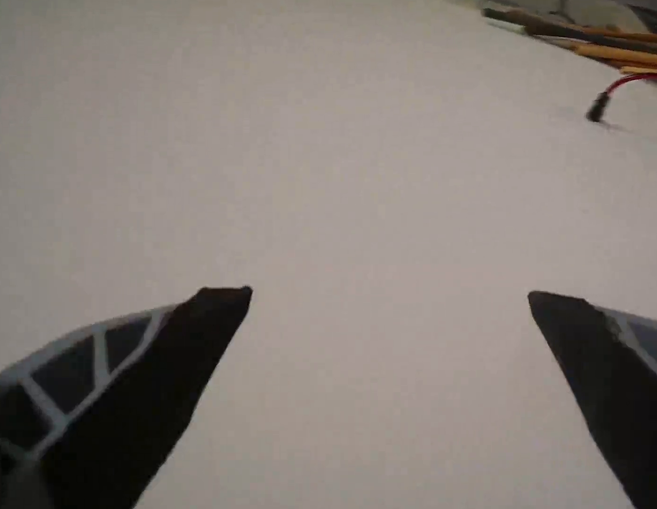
<question>What's the camera-distance offset of the point at (88, 0) beyond the point at (265, 476)? No need to be exact.</question>
<answer>The gap is 55 cm.</answer>
<question>does the camera sit more than 190 cm from the point at (530, 96)
Reply YES or NO.</question>
<answer>NO</answer>
<question>Quick one: depth of the point at (123, 87)? No need to be exact.</question>
<answer>Maybe 54 cm.</answer>
<question>Taking 20 cm as the threshold, is the point at (304, 294) beyond it from the camera? Reply YES or NO.</question>
<answer>YES</answer>
<question>Depth of the point at (629, 35) from the viewer? No need to be exact.</question>
<answer>143 cm, roughly.</answer>
<question>Can you measure the point at (629, 35) to the point at (304, 294)? No need to be exact.</question>
<answer>approx 178 cm</answer>
<question>Find the depth of the point at (506, 431). No need to be exact.</question>
<answer>28 cm.</answer>
<question>Using depth, how far is the point at (530, 96) from the point at (88, 0)? No need to be exact.</question>
<answer>They're about 88 cm apart.</answer>
